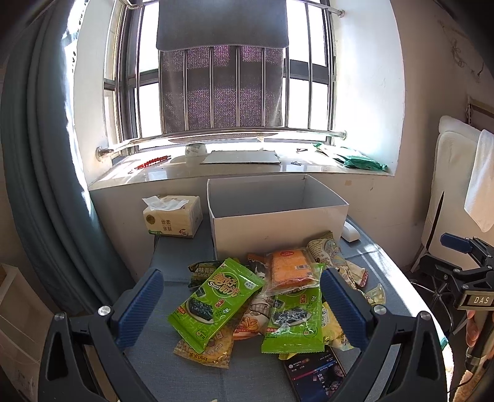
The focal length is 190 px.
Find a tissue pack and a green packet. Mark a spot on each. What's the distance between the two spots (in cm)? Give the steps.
Tissue pack: pixel (170, 215), depth ≈ 43.6 cm
Green packet: pixel (198, 318), depth ≈ 24.1 cm
Gap in the image plane ≈ 18.5 cm
Depth gap = 43.6 - 24.1 = 19.5 cm
Straight-line distance = √(gap in the image plane² + depth gap²) = √(18.5² + 19.5²) = 26.9 cm
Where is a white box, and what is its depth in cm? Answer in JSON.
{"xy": [253, 201], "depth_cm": 54.8}
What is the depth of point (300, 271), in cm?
25.5
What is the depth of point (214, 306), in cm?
25.4
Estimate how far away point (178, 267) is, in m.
0.38
